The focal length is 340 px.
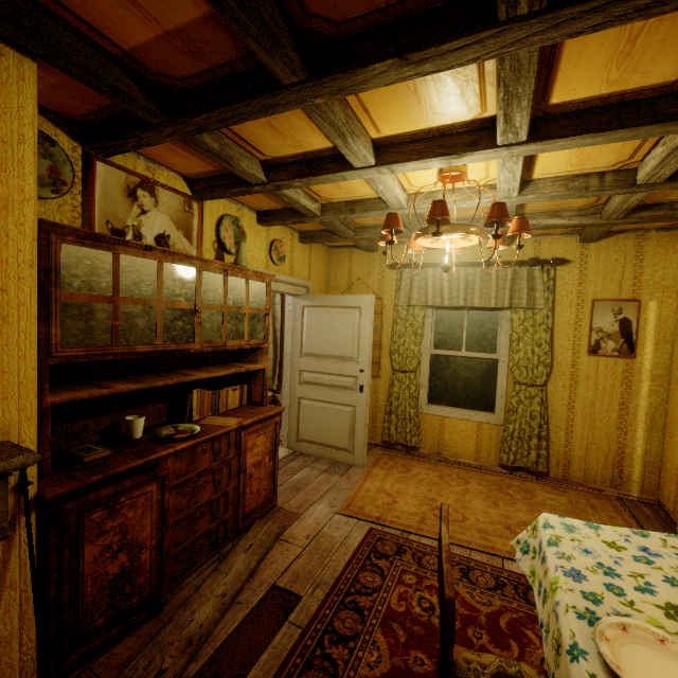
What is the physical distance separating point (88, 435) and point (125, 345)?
71 centimetres

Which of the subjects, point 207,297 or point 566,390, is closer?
point 207,297

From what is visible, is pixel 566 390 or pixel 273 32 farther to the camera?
pixel 566 390

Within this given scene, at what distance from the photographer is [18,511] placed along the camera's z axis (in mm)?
1477

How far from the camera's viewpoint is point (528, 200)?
2639 millimetres

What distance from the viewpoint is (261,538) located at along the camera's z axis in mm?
2695

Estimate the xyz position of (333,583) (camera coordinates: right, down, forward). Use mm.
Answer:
(-40, 1669, 2316)

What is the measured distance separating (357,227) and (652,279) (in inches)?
126

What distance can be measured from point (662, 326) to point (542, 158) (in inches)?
106

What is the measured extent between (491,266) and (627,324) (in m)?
1.55

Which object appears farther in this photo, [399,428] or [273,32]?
[399,428]

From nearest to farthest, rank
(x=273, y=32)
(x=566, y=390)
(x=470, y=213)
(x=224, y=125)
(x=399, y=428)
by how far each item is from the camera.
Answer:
(x=273, y=32) < (x=224, y=125) < (x=470, y=213) < (x=566, y=390) < (x=399, y=428)

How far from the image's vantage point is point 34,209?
1.47 meters

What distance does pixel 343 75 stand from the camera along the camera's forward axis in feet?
4.55

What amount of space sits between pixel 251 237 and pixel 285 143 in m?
1.51

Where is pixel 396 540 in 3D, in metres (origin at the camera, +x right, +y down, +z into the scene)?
(0.48, 1.67, 2.80)

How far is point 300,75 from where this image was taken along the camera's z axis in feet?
4.64

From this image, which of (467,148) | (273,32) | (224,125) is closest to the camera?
(273,32)

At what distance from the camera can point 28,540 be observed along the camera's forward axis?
146 centimetres

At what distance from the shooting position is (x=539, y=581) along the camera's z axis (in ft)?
4.79

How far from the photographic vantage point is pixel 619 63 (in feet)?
4.63

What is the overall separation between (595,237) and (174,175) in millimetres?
4168

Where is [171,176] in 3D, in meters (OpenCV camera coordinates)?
(-1.33, -1.28, 2.68)
